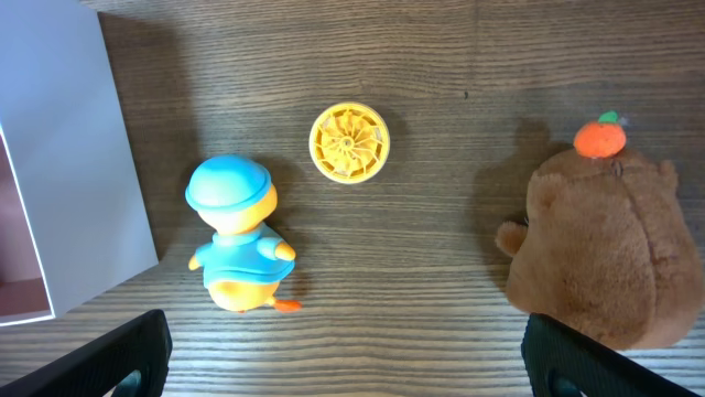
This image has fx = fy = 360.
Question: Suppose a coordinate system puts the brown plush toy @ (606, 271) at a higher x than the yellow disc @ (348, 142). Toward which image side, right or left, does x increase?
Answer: right

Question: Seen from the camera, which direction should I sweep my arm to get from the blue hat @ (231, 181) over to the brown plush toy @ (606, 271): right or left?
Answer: right

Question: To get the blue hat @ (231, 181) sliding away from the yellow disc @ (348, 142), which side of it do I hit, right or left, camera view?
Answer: right

